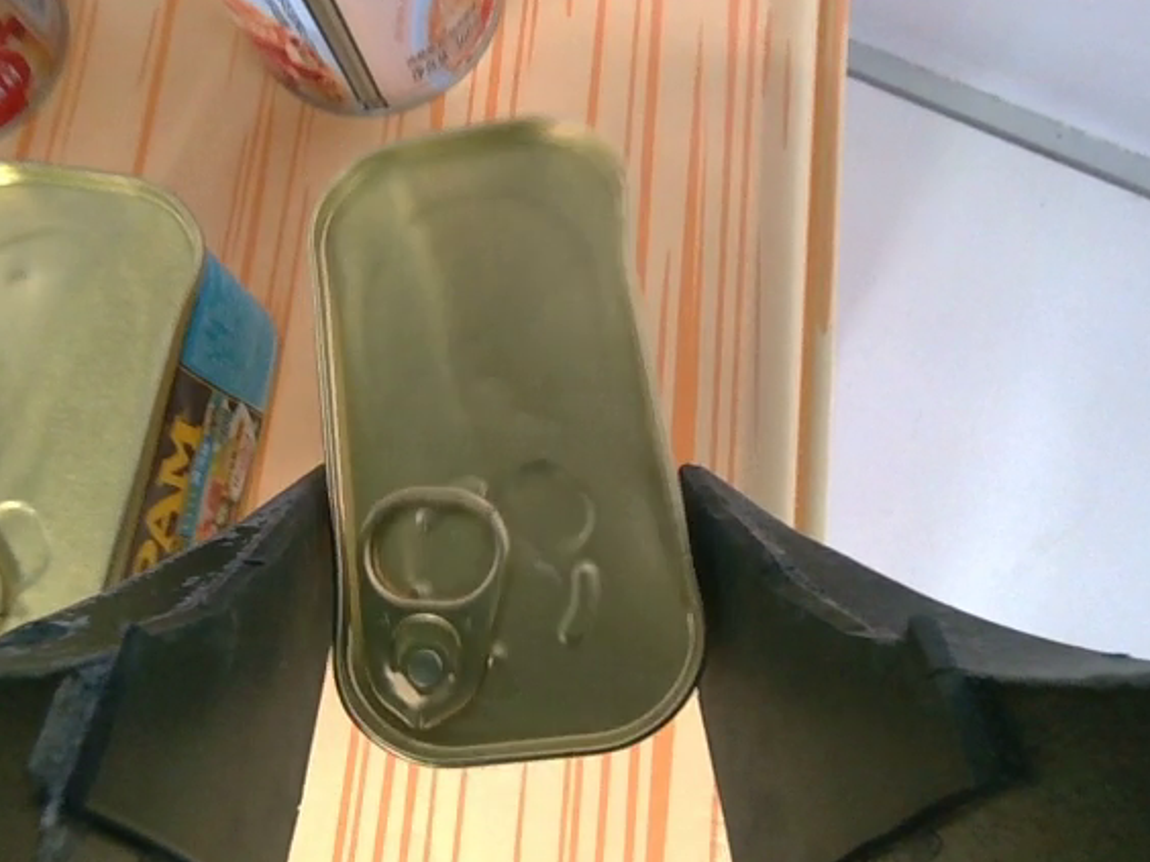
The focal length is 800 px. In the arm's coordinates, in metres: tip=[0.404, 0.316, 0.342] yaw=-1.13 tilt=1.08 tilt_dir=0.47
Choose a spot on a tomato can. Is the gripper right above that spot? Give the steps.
Tomato can: at (366, 5)
Going straight down, the gripper lands at: (510, 482)
Error right in the image: about -0.027 m
Error up in the image: about 0.092 m
Image right, in the arm's axes = (cos(yaw), sin(yaw)) = (cos(-1.13), sin(-1.13)) = (0.427, -0.904)
Image up, in the arm's axes = (-sin(yaw), cos(yaw)) = (0.904, 0.427)
Move = error right * image right + error up * image up = -0.027 * (0.427, -0.904) + 0.092 * (0.904, 0.427) = (0.072, 0.064) m
Target = tip + move = (0.404, 0.316) + (0.072, 0.064) = (0.476, 0.380) m
Length of the move = sqrt(0.072^2 + 0.064^2) = 0.096 m
Lined up (within 0.02 m)? 0.096 >= 0.02, so no
